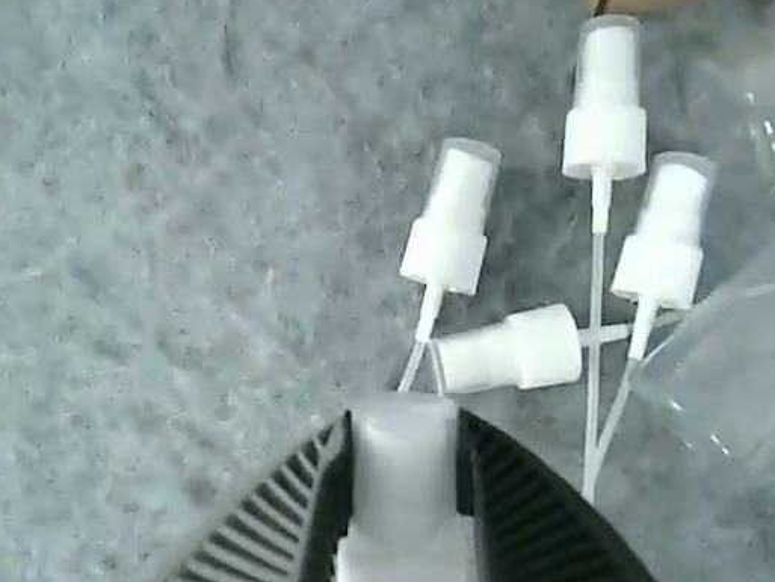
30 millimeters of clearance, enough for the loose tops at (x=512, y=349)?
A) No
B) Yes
B) Yes
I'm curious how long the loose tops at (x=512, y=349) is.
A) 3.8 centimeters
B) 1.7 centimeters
A) 3.8 centimeters
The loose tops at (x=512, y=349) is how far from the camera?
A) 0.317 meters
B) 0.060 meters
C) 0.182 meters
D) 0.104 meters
C) 0.182 meters
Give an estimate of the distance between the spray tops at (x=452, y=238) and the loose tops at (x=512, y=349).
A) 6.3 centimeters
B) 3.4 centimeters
B) 3.4 centimeters
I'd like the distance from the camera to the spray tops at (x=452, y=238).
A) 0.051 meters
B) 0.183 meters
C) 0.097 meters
B) 0.183 meters
